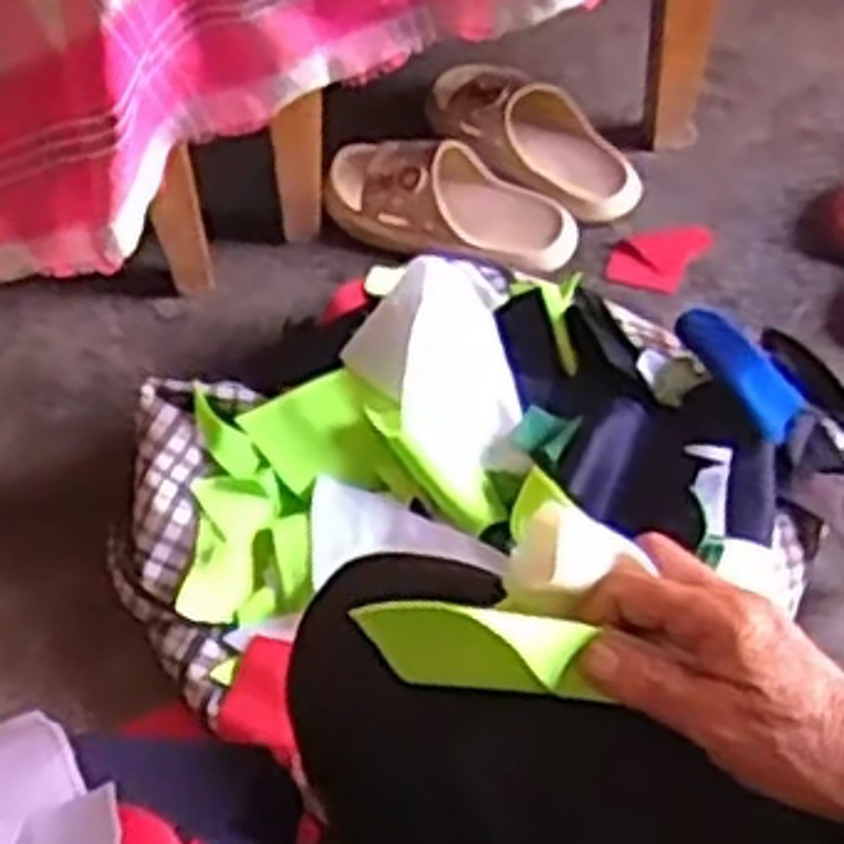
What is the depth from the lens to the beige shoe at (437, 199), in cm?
122.5
